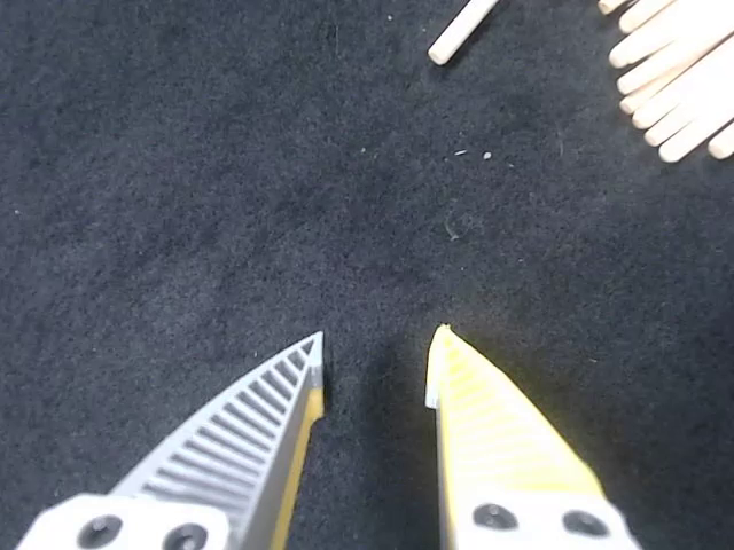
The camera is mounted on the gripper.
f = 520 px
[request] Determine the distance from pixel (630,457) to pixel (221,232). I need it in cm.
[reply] 12
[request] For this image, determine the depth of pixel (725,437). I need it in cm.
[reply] 13
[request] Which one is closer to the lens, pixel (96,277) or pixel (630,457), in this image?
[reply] pixel (630,457)
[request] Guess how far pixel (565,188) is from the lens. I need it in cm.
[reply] 14
